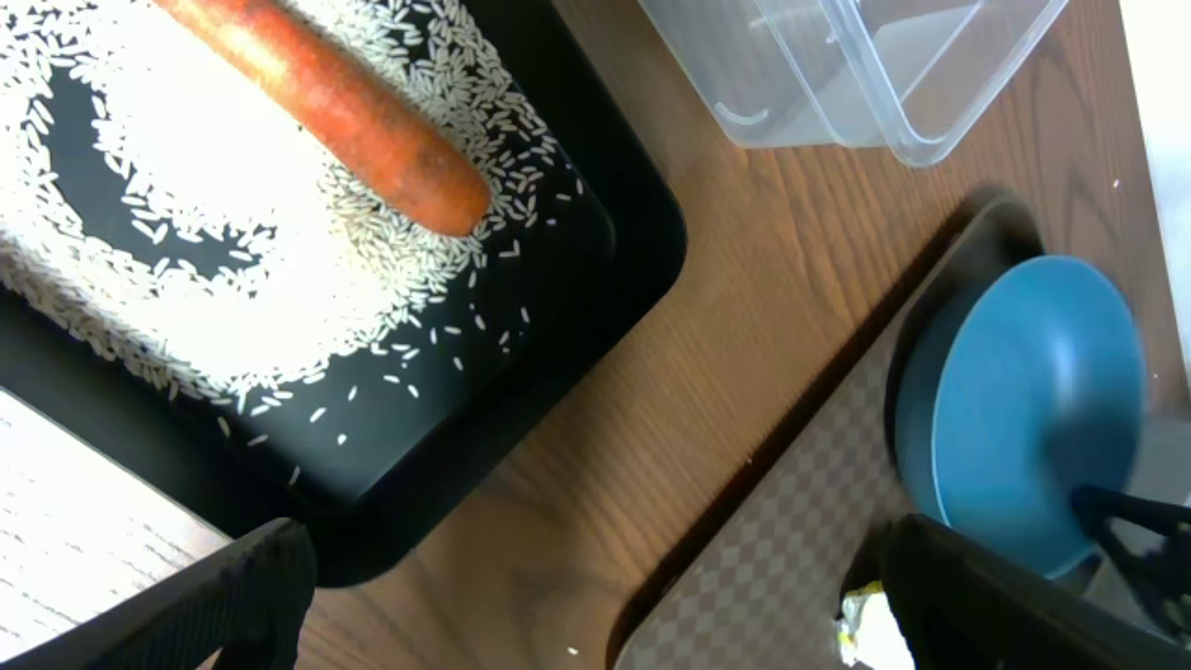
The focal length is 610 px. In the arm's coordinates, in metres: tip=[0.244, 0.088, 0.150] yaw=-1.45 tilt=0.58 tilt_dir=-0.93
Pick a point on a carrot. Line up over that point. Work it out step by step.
Carrot: at (391, 147)
Where the gripper would land: (394, 357)
Offset right in the picture ~ -0.003 m
Offset up in the picture ~ 0.074 m
Picture right, in the arm's axes = (cos(yaw), sin(yaw)) = (cos(-1.45), sin(-1.45)) = (0.121, -0.993)
Picture up, in the arm's axes = (-sin(yaw), cos(yaw)) = (0.993, 0.121)
Move = offset right * picture right + offset up * picture up = -0.003 * (0.121, -0.993) + 0.074 * (0.993, 0.121) = (0.073, 0.012) m
Goal = tip + move = (0.244, 0.088) + (0.073, 0.012) = (0.317, 0.100) m
Length of the move = sqrt(0.073**2 + 0.012**2) = 0.074 m
Already lined up (within 0.02 m)? 0.074 >= 0.02, so no
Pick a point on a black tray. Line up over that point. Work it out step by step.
Black tray: at (369, 499)
Where the gripper would land: (394, 357)
Offset right in the picture ~ -0.013 m
Offset up in the picture ~ -0.054 m
Picture right, in the arm's axes = (cos(yaw), sin(yaw)) = (cos(-1.45), sin(-1.45)) = (0.121, -0.993)
Picture up, in the arm's axes = (-sin(yaw), cos(yaw)) = (0.993, 0.121)
Move = offset right * picture right + offset up * picture up = -0.013 * (0.121, -0.993) + (-0.054) * (0.993, 0.121) = (-0.055, 0.006) m
Goal = tip + move = (0.244, 0.088) + (-0.055, 0.006) = (0.189, 0.094) m
Length of the move = sqrt((-0.055)**2 + 0.006**2) = 0.055 m
Already lined up (within 0.02 m)? 0.055 >= 0.02, so no
